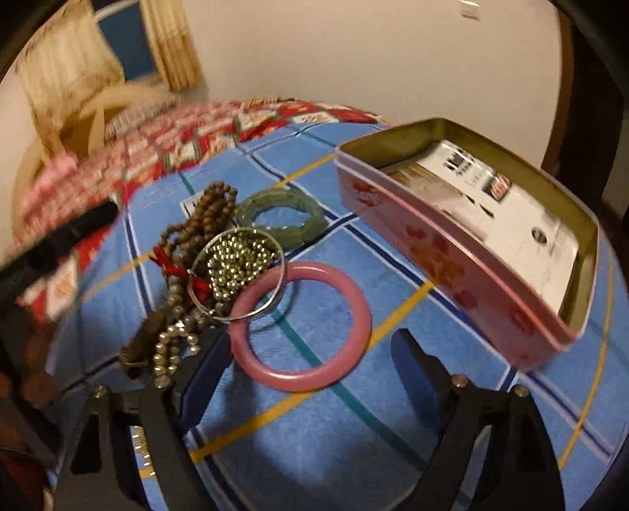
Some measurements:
pixel [385, 358] depth value (centimeters) = 10.8
pixel [299, 397] depth value (centimeters) = 10.2
the blue checked cloth located at [315, 432] depth value (centimeters) = 8.9
pixel [377, 89] depth value (centimeters) = 102.6
pixel [307, 427] depth value (centimeters) = 9.2
the open pink tin located at [468, 240] depth value (centimeters) = 9.4
